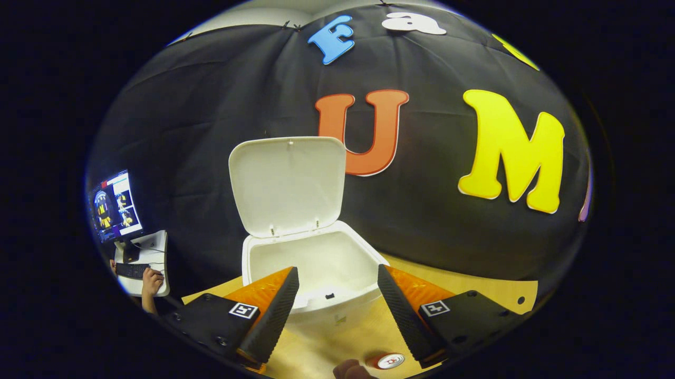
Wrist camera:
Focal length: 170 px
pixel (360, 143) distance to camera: 50.8 centimeters.
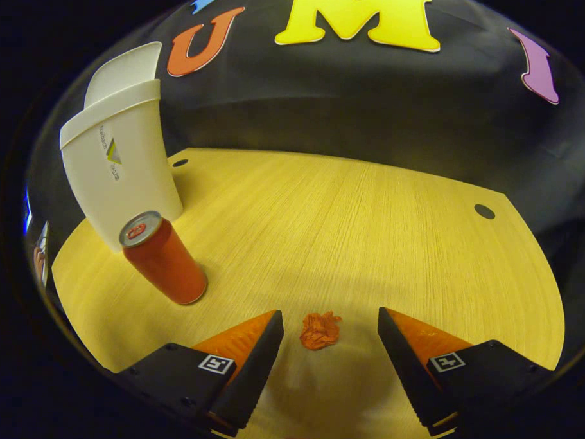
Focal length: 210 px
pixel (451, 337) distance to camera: 7.1 centimeters.
